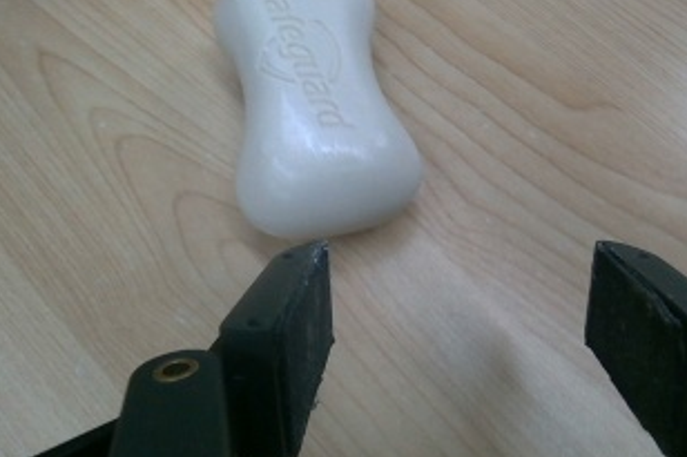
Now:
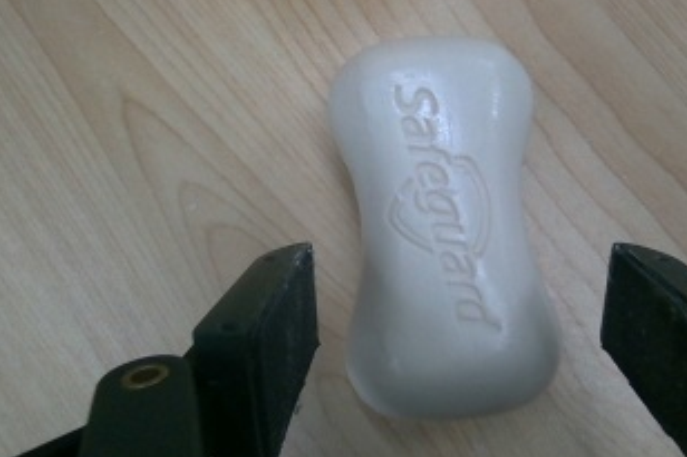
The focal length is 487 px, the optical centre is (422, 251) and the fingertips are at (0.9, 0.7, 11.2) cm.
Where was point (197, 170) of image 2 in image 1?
[106, 98]
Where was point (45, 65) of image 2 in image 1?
out of view
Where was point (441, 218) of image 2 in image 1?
[300, 60]
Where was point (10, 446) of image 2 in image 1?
out of view
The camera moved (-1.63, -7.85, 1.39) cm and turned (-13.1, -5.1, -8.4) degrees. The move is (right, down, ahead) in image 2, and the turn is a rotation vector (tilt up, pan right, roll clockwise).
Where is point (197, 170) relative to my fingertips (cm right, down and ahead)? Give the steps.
Match in image 1: (106, 98)
Lens distortion: small
With the camera's turn undone = (106, 98) rotated by (13.1, 5.1, 8.4) degrees = (168, -70)
Shift in y = -70 − 170 = -240 px
Pixels from centre = -70 − 251 = -321 px
Depth = (focal length × move down − pixels from centre × move ahead) / shift = (487 × (-7.85) − (-321) × 1.39) / (-240) = (-3822.95 − (-446.19)) / (-240) = -3376.76 / (-240) = 14.1 cm
Right of the camera = (x − centre x) × depth / focal length = (197 − 422) × 14.1 / 487 = -6.5 cm
Down from the camera = (y − centre y) × depth / focal length = (170 − 251) × 14.1 / 487 = -2.3 cm
Offset = (right, down, depth) − fingertips = (-6.5, -2.3, 14.1) − (0.9, 0.7, 11.2) = (-7.4, -3.0, 2.9) cm
Between the fingers? no
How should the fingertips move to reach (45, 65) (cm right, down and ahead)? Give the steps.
Match in image 1: out of view, so can't triangulate
Estimated depth ≈ 14.3 cm
Right of the camera = (x − centre x) × depth / focal length = (45 − 422) × 14.3 / 487 = -11.1 cm
Down from the camera = (y − centre y) × depth / focal length = (65 − 251) × 14.3 / 487 = -5.5 cm
Offset = (right, down, depth) − fingertips = (-11.1, -5.5, 14.3) − (0.9, 0.7, 11.2) = (-12.0, -6.2, 3.1) cm
Between the fingers? no
